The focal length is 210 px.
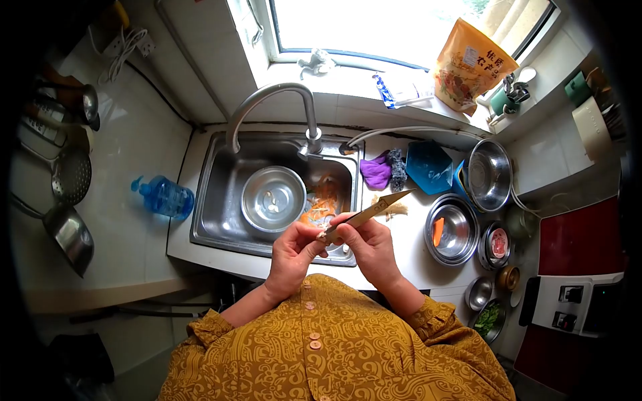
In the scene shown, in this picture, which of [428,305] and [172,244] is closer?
[428,305]

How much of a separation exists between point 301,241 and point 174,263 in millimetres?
666

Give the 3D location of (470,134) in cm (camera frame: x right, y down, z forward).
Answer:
(54.8, -25.3, 57.9)

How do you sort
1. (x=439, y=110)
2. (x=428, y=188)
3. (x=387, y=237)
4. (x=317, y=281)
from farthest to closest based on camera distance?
(x=428, y=188) > (x=439, y=110) > (x=317, y=281) > (x=387, y=237)

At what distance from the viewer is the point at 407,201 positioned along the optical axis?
0.646 metres

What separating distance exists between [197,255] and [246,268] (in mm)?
196

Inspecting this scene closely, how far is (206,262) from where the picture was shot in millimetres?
619

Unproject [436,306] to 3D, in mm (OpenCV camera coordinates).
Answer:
(199, 179, 281)

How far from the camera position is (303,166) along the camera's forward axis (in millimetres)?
838

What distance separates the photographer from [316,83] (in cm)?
54.3

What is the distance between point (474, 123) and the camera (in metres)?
0.532

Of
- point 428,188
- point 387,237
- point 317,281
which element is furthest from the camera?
point 428,188

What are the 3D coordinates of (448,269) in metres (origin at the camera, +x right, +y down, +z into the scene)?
(0.474, 0.246, 0.627)

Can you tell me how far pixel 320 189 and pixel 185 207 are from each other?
1.764ft

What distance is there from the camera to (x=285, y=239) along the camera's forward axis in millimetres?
302

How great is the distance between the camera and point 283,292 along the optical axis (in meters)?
0.284

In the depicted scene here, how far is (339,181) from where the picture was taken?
2.689 ft

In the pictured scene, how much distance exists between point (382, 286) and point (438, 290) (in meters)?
0.498

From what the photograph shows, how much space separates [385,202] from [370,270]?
96 millimetres

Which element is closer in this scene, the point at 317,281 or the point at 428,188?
the point at 317,281

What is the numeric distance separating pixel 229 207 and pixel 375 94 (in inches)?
28.01

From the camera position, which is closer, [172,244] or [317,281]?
[317,281]

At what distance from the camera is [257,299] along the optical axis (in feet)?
0.924
